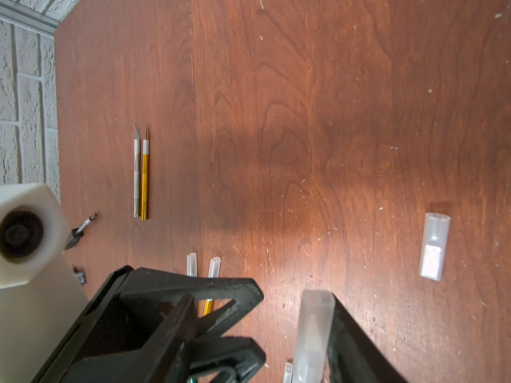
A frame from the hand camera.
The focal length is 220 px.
[request] Quick one: fingertip distance to the protective caps seen at (433, 246)? No need to be exact.
[reply] About 12 cm
[request] How far is the carving knives seen at (145, 181) laterally from where the fingertips are? No need to be exact.
[reply] Left by 17 cm
[request] Camera distance of the carving knives seen at (145, 181)? No need to be exact.
[reply] About 33 cm
